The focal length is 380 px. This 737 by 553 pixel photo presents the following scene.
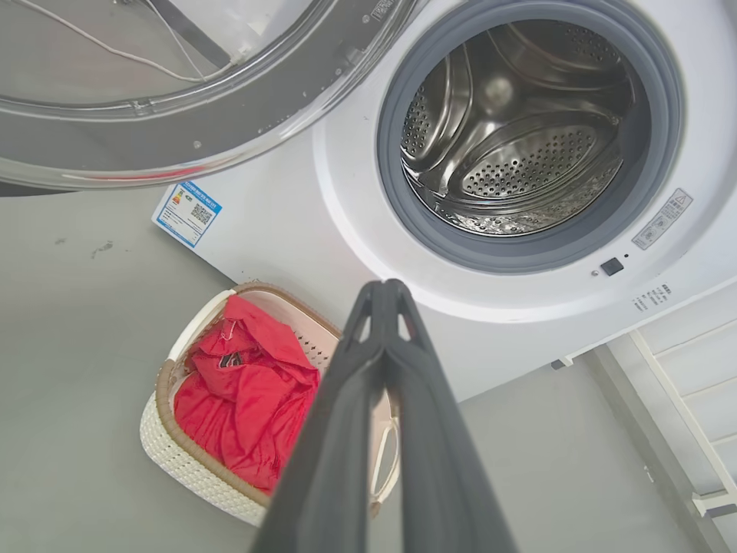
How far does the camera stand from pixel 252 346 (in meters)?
0.498

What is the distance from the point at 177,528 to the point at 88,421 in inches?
6.37

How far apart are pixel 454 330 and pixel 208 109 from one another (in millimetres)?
452

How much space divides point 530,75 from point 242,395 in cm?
72.2

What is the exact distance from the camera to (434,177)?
0.864 metres

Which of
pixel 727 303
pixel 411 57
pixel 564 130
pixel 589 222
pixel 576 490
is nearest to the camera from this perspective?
pixel 411 57

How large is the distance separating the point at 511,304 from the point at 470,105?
43.8 centimetres

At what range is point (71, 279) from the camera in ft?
1.714

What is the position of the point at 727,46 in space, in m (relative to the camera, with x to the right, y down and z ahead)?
(0.347, -0.224, 0.313)

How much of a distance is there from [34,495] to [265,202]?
40.3 centimetres

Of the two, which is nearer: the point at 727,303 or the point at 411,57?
the point at 411,57

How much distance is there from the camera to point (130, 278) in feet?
1.878

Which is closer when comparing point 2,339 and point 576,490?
point 2,339

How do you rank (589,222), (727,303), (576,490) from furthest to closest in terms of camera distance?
1. (727,303)
2. (576,490)
3. (589,222)

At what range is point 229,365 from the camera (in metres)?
0.496

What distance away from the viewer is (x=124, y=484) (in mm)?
444

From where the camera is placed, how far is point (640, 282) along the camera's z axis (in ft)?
1.542

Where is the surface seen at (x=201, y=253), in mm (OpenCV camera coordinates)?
(-269, -37, 628)

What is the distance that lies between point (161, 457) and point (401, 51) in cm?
50.8

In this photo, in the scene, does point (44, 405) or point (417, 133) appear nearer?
point (44, 405)

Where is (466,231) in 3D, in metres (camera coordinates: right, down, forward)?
(0.139, -0.064, 0.528)

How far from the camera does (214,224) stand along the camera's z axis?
0.581m

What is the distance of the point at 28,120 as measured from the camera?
22.9cm
